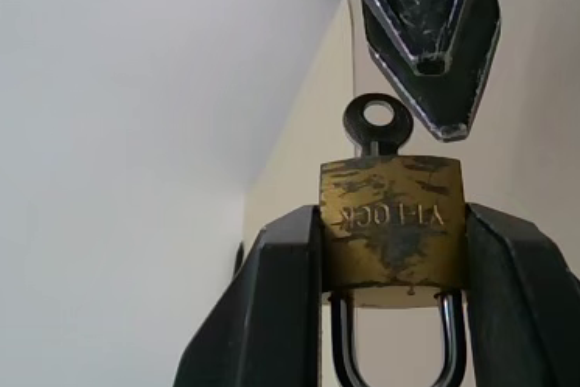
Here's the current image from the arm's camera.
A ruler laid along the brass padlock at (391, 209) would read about 35 mm.
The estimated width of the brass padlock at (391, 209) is 23 mm.
